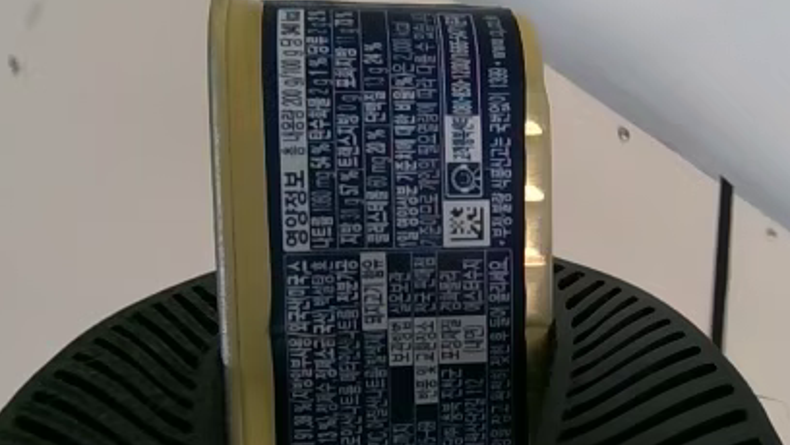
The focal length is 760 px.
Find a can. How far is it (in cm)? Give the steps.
Pixel: (399, 395)
Edges: (218, 292), (551, 281)
Span in the image = sqrt((551 - 218)^2 + (292 - 281)^2) = 333 px
True span: about 4.6 cm
Depth = focal length * true span / span in the image = 760 * 4.6 / 333 = 10.5 cm
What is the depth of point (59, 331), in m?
0.420
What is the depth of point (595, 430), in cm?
9.1
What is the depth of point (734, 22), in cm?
67.8
